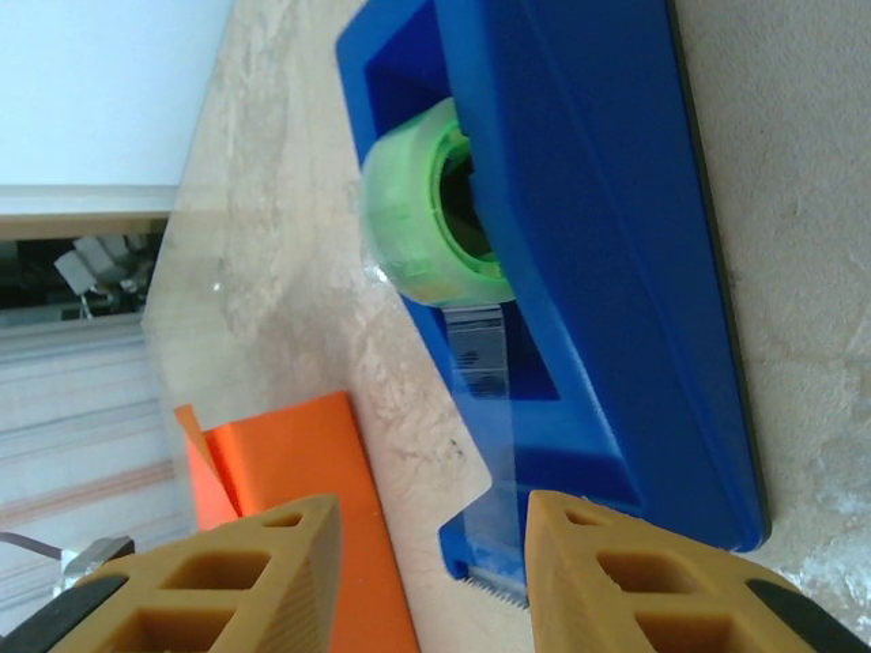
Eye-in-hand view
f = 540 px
(1) From this photo, how wide is the green tape roll at (428, 238)? Use a full sentence.
Solution: The width across the green tape roll at (428, 238) works out to 0.023 m.
(2) Which is closer to where the photo was taken from, the orange paper at (274, 459) or the green tape roll at (428, 238)? Use a full sentence.
Solution: Between the orange paper at (274, 459) and the green tape roll at (428, 238), the one more in the foreground is the green tape roll.
(3) Could you tell me how long the green tape roll at (428, 238) is in the real world? Use a full sentence.
Solution: The object referred to as the green tape roll at (428, 238) is roughly 0.038 m long.
(4) distance from the orange paper at (274, 459) to the green tape roll at (428, 238)? Use a full sentence.
Solution: The estimated distance from the green tape roll at (428, 238) to the orange paper at (274, 459) is 0.205 m.
